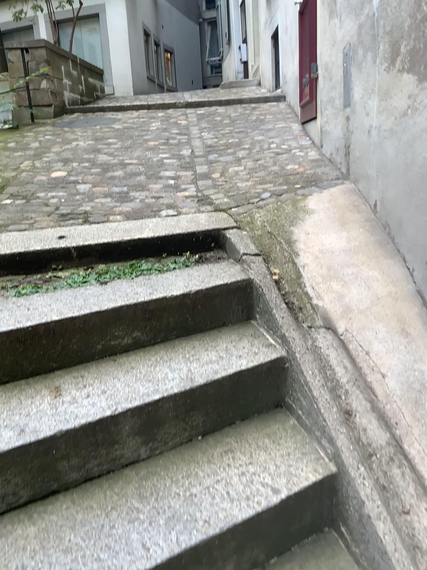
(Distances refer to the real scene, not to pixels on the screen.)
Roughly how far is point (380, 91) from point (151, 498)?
5.75 feet

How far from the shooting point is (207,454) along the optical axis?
132 cm

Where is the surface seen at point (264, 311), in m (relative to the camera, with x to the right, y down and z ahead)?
(0.19, 0.12, 1.71)

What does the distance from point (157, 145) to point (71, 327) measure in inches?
106

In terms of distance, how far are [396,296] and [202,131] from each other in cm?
312

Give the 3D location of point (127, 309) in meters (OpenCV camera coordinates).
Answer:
(-0.28, 0.10, 1.56)

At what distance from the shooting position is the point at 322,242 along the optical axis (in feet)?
6.49

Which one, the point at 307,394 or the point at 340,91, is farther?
the point at 340,91

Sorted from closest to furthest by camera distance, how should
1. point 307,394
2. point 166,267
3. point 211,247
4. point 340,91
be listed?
point 307,394
point 166,267
point 211,247
point 340,91

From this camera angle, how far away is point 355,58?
2.31 m

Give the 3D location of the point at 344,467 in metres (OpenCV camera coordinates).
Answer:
(0.34, 0.49, 1.22)

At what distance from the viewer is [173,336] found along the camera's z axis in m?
1.66

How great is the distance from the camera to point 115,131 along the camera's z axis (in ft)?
14.8

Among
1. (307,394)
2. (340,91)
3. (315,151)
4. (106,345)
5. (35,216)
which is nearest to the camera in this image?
(307,394)

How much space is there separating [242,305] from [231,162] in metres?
1.66

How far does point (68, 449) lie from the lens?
121 centimetres

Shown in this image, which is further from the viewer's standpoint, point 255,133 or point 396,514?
point 255,133

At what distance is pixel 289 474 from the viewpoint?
1230mm

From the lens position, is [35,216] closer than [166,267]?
No

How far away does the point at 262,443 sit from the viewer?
1358mm

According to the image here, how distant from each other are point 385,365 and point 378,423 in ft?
0.57

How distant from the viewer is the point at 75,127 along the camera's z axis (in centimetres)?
486

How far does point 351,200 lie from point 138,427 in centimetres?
154
